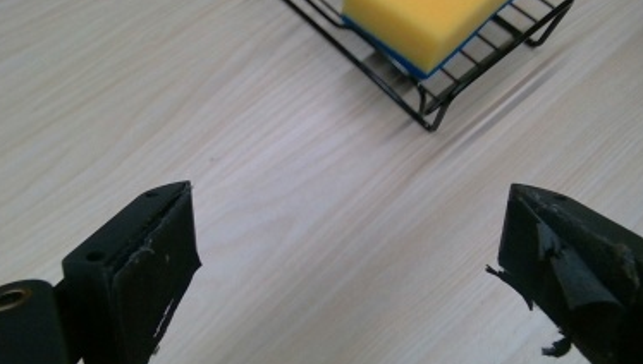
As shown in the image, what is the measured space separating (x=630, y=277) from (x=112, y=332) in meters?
0.088

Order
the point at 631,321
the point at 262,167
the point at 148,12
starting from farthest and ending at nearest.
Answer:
the point at 148,12 > the point at 262,167 > the point at 631,321

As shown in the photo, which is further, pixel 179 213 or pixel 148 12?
pixel 148 12

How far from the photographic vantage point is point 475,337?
0.200 meters

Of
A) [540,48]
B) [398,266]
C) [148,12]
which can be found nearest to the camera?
[398,266]

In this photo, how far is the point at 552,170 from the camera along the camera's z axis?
0.233 metres

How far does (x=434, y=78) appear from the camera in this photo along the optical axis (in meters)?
0.261

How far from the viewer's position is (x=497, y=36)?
274mm

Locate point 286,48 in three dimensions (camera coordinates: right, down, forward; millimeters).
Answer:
(-26, -99, 277)

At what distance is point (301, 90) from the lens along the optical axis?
0.262m

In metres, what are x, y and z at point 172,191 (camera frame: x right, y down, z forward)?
(-0.035, 0.002, 0.087)

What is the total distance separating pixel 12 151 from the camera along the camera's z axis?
0.252 meters

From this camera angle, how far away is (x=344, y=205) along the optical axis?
230 mm

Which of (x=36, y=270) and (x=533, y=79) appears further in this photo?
(x=533, y=79)

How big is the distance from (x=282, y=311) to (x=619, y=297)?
6.68 inches

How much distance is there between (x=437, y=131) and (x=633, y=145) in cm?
12.1

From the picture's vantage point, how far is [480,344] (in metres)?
0.199

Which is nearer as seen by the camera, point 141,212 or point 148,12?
point 141,212

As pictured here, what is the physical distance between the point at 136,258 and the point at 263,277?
0.154m

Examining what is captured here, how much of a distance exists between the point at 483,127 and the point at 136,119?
23.7 cm

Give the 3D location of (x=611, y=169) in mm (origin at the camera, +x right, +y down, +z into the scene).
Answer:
(178, -8, 231)

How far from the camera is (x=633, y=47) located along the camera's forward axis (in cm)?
26.6

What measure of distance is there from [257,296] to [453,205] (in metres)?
0.128
